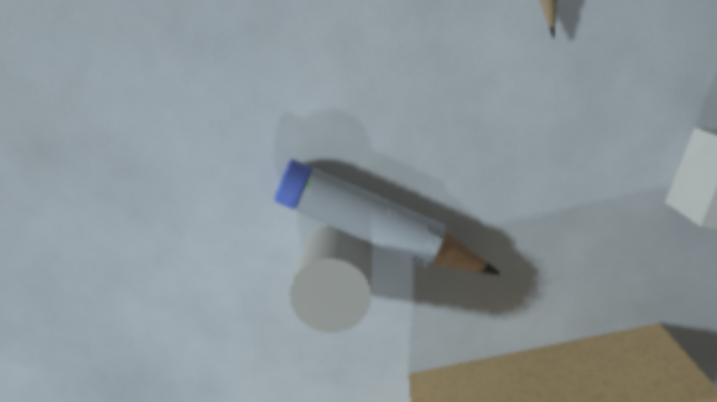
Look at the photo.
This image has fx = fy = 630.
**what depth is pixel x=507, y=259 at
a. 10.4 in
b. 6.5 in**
a

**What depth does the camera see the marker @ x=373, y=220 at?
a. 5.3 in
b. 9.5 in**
b

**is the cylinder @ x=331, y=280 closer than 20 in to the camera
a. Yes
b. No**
a

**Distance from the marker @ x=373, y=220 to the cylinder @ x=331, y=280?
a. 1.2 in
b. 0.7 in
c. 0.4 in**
a

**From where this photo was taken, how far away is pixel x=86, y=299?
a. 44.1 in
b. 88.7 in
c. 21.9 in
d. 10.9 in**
d

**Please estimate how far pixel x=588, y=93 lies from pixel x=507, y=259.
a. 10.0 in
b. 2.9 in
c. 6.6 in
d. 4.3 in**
b

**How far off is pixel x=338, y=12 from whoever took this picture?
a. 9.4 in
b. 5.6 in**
a

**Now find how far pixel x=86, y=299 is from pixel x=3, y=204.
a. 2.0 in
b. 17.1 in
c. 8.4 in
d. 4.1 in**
a

